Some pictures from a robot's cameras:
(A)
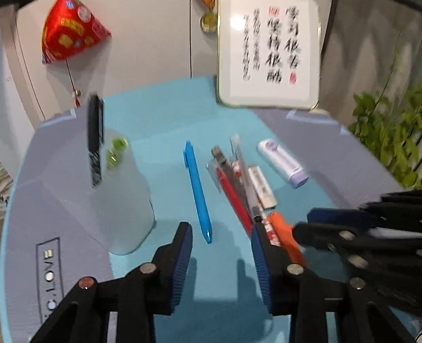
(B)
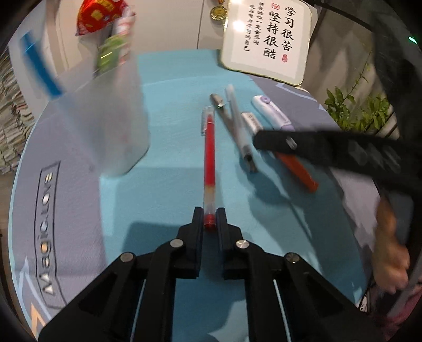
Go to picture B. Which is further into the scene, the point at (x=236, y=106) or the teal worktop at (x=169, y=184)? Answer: The point at (x=236, y=106)
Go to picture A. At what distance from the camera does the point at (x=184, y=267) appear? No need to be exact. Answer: Approx. 0.10 m
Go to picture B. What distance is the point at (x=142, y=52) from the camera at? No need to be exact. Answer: Approx. 0.43 m
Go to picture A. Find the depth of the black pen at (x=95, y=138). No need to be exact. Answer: Approx. 0.15 m
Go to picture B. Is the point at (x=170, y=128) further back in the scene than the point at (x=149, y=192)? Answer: Yep
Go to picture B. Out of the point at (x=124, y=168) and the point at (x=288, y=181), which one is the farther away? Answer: The point at (x=288, y=181)
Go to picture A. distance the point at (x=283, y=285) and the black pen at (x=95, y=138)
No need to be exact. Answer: Approx. 0.16 m
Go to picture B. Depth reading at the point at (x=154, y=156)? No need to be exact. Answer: Approx. 0.15 m
